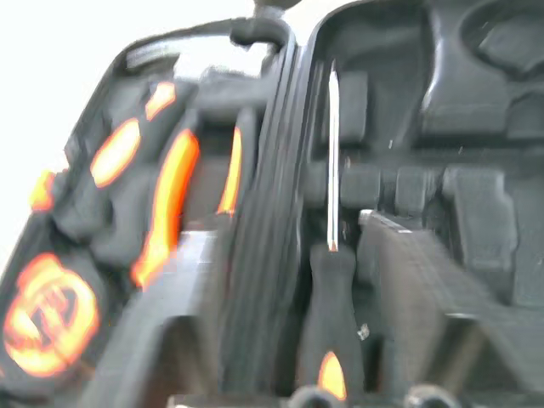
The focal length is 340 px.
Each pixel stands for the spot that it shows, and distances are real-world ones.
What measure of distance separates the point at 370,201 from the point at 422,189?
21mm

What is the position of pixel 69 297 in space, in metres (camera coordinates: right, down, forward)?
(-0.086, 0.039, 0.142)

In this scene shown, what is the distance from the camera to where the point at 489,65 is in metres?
0.15

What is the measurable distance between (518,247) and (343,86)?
0.347 feet

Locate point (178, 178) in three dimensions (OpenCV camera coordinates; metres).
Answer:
(-0.043, -0.012, 0.155)

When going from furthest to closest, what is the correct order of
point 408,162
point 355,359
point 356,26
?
point 356,26 > point 408,162 > point 355,359

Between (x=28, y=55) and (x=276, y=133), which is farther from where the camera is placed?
(x=28, y=55)

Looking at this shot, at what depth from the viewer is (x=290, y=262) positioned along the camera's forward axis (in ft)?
0.43

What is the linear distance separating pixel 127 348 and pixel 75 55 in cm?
31.3

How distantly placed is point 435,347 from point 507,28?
0.17m

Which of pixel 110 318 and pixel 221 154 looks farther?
pixel 221 154

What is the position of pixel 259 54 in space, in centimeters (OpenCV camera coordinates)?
(-0.7, -8.6, 19.2)

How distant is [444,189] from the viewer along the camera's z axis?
0.13 m

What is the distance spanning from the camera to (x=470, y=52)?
0.16m

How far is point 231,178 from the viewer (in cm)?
14.9

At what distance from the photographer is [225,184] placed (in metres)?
0.15

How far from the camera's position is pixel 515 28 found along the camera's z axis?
0.16 metres

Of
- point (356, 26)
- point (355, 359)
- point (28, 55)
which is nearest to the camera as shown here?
point (355, 359)

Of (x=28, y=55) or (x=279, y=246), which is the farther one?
(x=28, y=55)

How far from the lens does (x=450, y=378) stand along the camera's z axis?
75mm

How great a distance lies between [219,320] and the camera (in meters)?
0.08

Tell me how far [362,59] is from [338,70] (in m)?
0.01

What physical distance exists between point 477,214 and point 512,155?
0.132 feet
